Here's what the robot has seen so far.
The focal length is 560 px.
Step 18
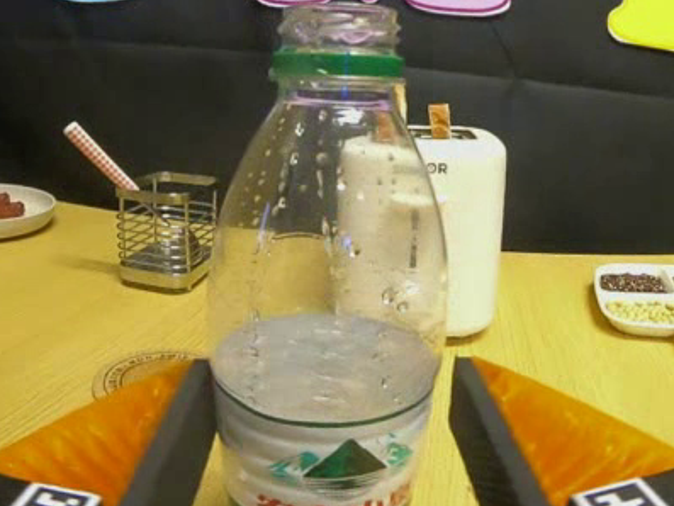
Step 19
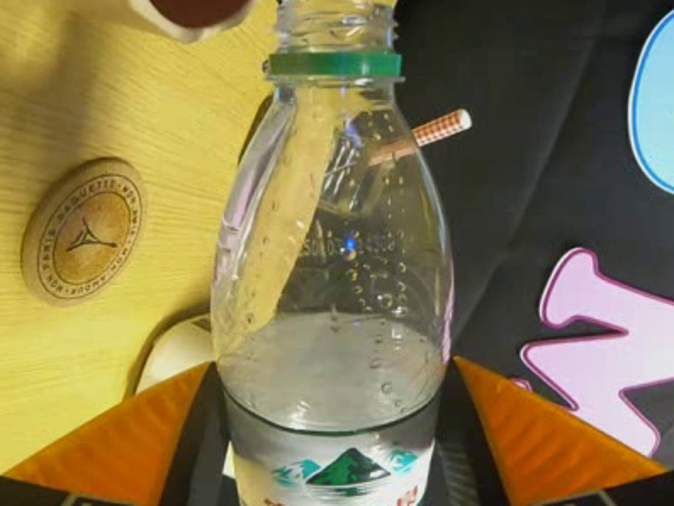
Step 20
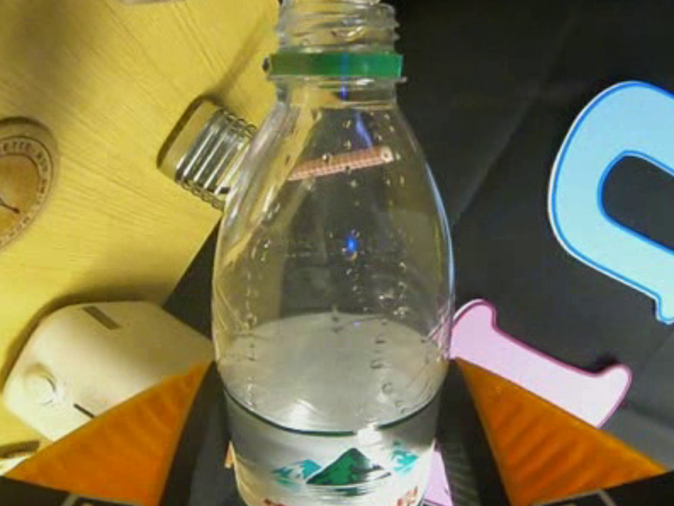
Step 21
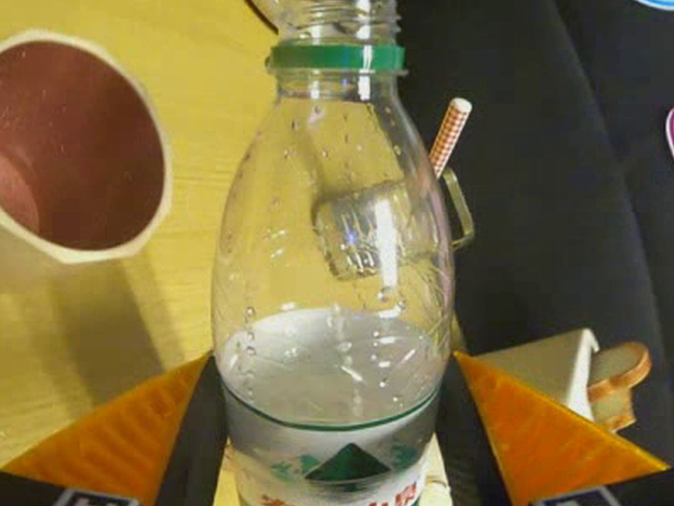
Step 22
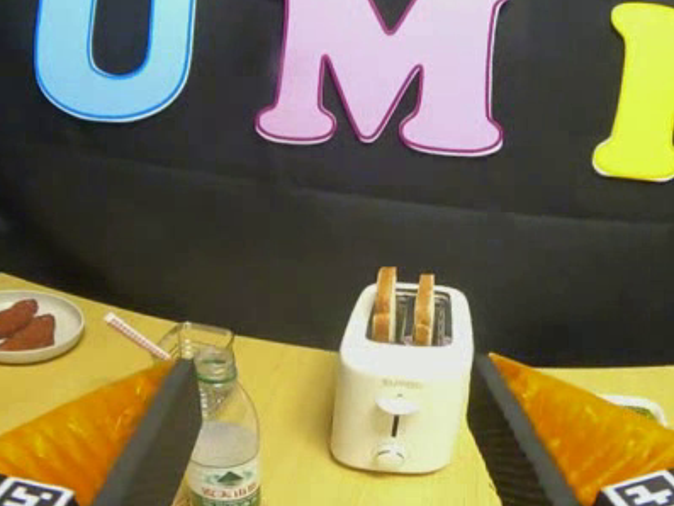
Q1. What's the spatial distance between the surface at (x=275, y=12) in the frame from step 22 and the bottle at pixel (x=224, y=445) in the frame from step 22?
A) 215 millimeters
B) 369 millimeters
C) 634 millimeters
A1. C

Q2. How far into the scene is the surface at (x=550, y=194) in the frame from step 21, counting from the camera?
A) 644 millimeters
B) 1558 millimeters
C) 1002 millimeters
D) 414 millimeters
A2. A

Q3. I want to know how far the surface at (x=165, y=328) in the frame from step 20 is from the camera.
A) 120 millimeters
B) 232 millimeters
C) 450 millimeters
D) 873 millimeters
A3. C

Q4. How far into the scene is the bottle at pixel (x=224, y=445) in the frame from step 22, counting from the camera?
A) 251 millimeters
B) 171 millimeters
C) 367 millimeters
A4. C

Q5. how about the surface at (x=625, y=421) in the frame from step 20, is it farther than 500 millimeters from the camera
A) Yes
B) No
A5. A

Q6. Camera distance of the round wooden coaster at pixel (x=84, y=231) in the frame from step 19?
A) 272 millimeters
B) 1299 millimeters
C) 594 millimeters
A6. A

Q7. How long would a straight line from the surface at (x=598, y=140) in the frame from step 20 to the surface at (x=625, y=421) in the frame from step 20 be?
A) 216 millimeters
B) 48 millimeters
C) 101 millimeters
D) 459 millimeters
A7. D

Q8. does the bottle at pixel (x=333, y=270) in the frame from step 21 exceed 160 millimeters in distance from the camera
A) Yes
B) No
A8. B

